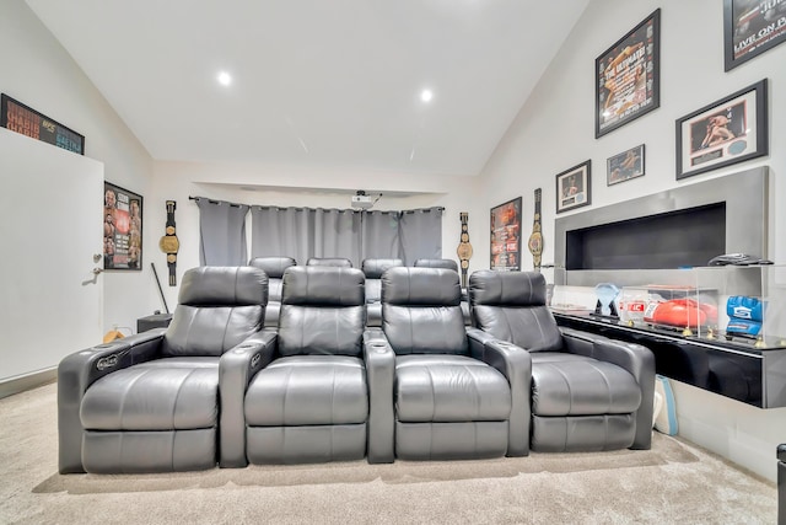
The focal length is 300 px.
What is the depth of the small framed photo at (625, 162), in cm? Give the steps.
Endpoints: (644, 144), (607, 185)
Actual size ≈ 42.0 cm
Apparent size = √((644 − 607)² + (185 − 144)²) = 55 px
Distance = focal length × actual size / apparent size = 300 × 42.0 / 55 = 229.1 cm
